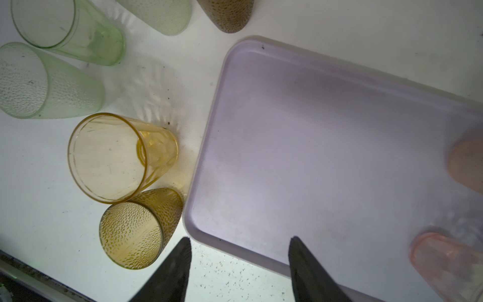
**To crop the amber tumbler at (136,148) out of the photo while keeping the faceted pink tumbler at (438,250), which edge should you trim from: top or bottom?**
top

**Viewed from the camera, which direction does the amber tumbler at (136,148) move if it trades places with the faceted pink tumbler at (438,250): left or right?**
right

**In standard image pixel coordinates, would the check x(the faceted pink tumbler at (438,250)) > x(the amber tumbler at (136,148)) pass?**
yes

